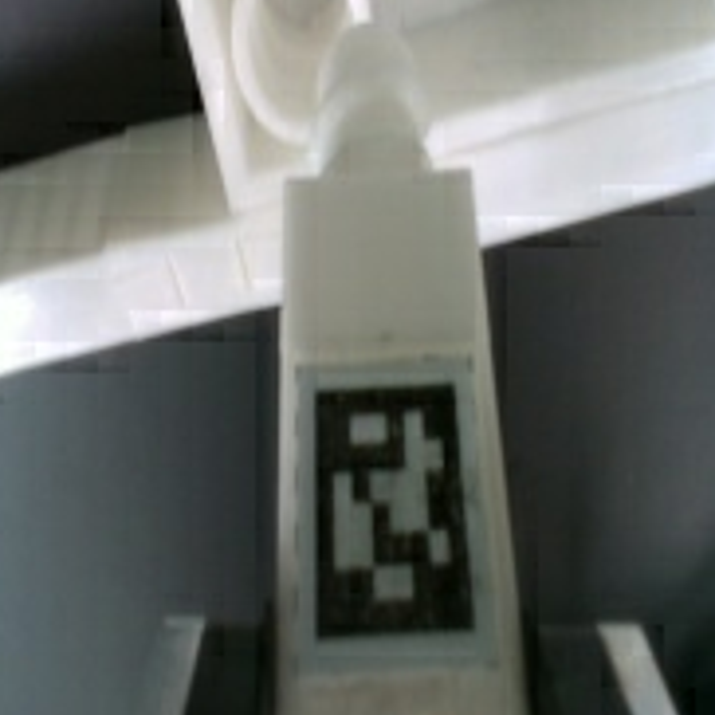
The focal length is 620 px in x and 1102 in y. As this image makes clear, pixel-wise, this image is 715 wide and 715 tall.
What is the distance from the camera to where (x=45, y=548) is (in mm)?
271

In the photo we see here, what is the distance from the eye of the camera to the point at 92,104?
180 mm

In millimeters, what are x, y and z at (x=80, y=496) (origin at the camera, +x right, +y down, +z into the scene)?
(-115, 32, 259)

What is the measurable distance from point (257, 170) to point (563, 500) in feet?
0.599

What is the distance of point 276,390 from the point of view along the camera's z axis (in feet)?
0.786

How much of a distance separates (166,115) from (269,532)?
130 millimetres

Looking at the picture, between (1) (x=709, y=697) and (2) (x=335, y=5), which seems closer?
(2) (x=335, y=5)

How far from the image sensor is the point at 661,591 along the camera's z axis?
1.045 ft

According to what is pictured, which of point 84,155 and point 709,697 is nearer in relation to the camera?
point 84,155

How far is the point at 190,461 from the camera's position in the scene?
0.835ft

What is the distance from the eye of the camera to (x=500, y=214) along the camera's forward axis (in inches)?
6.68

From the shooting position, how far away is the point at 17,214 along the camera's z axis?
17.8cm

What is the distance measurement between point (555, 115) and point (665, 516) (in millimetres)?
179

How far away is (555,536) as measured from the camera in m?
0.294

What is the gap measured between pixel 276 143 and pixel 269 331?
0.237ft

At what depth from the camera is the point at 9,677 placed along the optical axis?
1.036 ft

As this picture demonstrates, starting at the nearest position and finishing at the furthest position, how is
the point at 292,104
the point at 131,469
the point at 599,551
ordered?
the point at 292,104
the point at 131,469
the point at 599,551

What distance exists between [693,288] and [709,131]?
0.075 m

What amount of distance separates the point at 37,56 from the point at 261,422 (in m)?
0.110

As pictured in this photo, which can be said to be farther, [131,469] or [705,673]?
[705,673]

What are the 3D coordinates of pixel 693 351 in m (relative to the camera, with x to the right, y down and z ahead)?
(0.131, -0.001, 0.243)

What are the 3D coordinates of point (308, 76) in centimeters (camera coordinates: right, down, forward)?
(-1.2, -4.0, 15.6)

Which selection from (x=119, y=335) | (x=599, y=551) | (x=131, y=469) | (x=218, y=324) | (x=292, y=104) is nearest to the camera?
(x=292, y=104)
